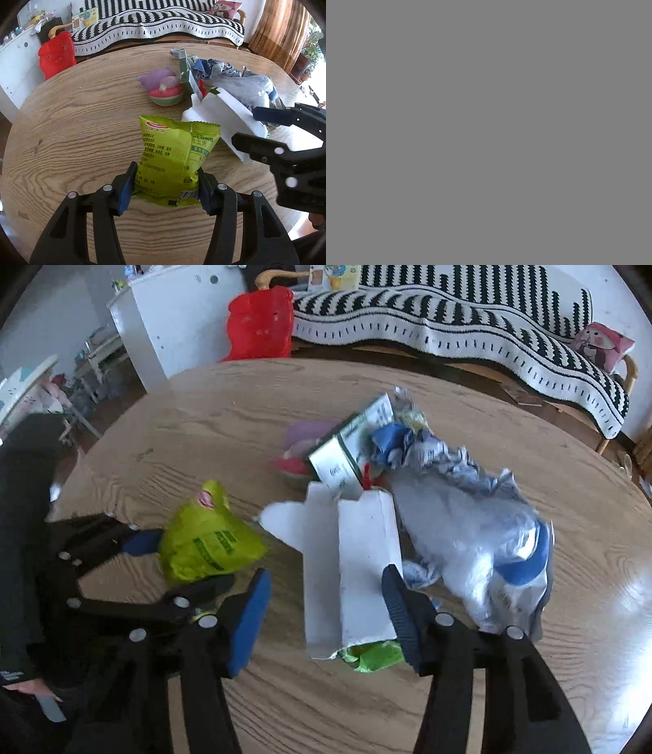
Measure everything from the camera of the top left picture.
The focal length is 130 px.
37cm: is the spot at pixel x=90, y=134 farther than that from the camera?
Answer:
nope
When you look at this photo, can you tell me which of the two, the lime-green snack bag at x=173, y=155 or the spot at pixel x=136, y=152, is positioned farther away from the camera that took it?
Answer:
the spot at pixel x=136, y=152
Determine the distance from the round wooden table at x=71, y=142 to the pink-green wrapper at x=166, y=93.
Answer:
16.5cm
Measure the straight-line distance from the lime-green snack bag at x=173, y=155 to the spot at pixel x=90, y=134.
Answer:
14.3cm
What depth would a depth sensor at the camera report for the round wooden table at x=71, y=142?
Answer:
15.9cm
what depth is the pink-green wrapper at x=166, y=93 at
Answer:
16.2cm
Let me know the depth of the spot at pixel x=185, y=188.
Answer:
8.2cm
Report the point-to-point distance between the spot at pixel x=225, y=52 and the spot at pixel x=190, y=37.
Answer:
62.7cm
